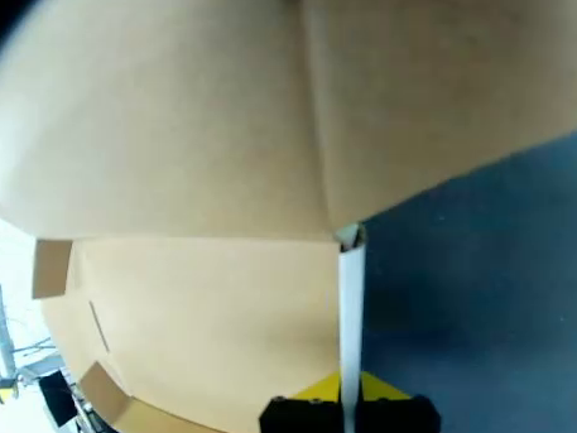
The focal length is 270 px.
[request] What's the distance to point (x=160, y=323) from the camera position? In inches, please.
[reply] roughly 5.2in
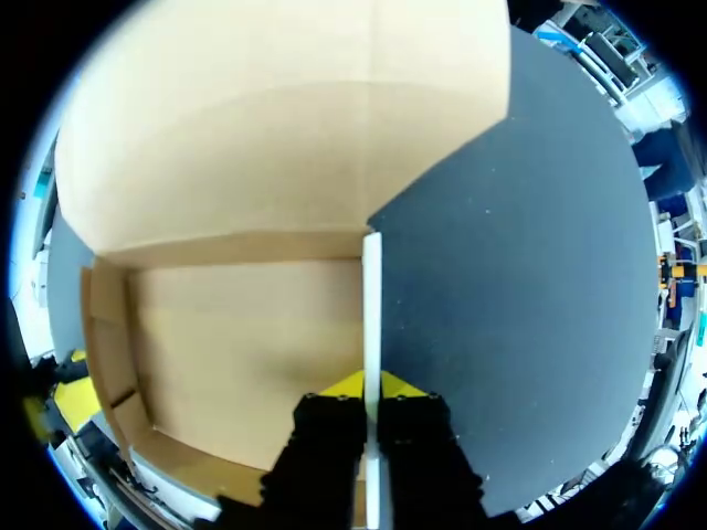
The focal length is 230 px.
[request] What's the distance to point (x=219, y=282) from the camera position? In inches, please.
[reply] roughly 4.5in
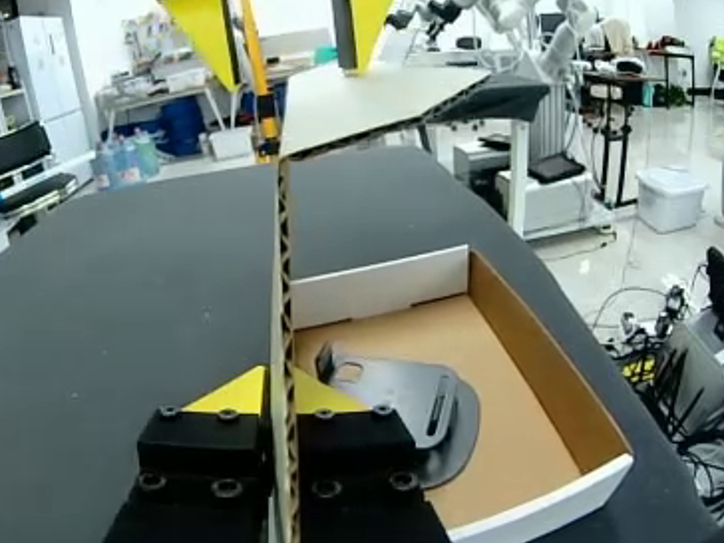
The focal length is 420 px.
[request] What's the distance to point (x=140, y=112) from the camera position? In inches, please.
[reply] roughly 154.6in
